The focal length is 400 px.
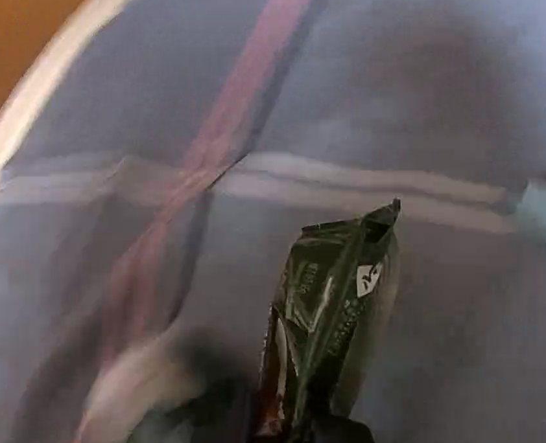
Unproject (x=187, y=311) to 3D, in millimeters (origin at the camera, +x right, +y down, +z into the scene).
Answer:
(-43, 44, 193)

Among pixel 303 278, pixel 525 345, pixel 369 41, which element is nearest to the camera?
pixel 303 278

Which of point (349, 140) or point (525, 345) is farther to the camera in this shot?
point (349, 140)

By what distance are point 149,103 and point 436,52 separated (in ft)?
0.686

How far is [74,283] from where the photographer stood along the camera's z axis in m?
0.239

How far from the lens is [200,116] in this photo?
0.847ft

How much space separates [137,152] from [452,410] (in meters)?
0.247

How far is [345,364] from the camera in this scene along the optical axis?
0.313 feet

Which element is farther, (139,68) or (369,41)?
(139,68)

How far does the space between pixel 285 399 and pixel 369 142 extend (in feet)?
0.472

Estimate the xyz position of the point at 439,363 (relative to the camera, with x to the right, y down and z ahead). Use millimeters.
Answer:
(65, 53, 139)

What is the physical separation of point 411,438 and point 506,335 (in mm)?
55

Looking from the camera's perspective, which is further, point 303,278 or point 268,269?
point 268,269

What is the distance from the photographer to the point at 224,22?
12.19 inches

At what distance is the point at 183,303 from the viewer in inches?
7.72

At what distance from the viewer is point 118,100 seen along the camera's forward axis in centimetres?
32.2

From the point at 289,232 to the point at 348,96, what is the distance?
90mm

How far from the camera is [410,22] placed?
235 millimetres

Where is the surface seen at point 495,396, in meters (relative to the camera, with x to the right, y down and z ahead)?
(0.085, 0.063, 0.123)

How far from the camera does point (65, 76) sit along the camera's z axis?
42.9 cm

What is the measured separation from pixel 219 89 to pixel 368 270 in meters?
0.205

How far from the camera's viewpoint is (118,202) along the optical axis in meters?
0.252

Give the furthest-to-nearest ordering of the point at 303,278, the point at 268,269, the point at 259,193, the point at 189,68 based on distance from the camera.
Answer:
1. the point at 189,68
2. the point at 259,193
3. the point at 268,269
4. the point at 303,278
